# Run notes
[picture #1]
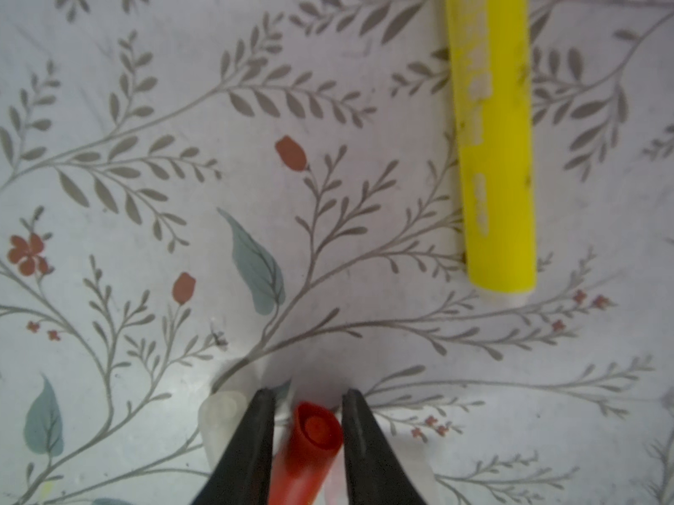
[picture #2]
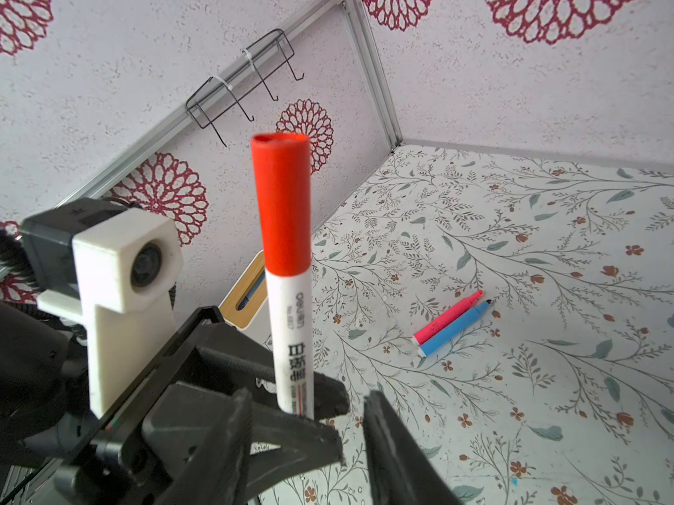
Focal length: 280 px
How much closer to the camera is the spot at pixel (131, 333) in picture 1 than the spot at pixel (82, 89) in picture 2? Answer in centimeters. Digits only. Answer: 33.8
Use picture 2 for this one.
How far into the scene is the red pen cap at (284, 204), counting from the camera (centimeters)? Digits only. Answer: 7.6
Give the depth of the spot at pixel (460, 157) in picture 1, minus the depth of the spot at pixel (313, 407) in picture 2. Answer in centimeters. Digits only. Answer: -4.9
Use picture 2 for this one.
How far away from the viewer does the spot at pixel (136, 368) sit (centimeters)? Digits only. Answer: 13.1
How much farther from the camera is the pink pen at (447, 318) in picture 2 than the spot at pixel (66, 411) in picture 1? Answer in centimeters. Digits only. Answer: 33.7
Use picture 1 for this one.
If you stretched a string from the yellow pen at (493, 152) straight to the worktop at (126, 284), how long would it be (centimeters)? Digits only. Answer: 10.6
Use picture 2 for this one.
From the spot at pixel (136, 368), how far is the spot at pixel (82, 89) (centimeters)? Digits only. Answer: 53.7
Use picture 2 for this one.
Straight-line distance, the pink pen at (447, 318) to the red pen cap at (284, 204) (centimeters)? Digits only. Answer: 40.4
